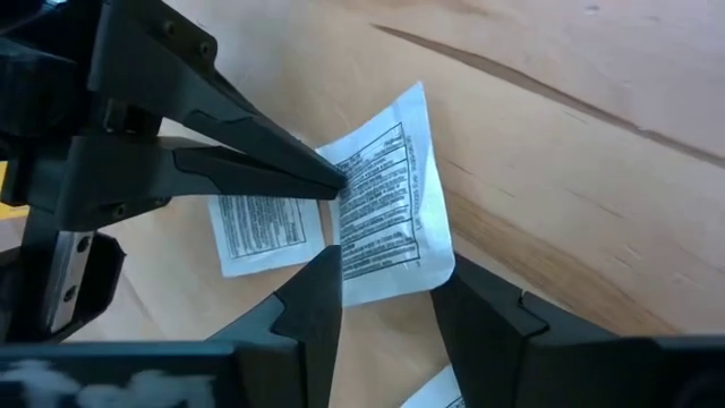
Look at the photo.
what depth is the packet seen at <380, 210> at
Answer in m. 0.115 m
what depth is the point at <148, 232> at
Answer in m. 0.195 m
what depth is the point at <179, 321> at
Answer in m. 0.175 m
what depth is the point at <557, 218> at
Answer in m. 0.089 m
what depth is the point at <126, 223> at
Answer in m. 0.210 m
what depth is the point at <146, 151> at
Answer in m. 0.108 m
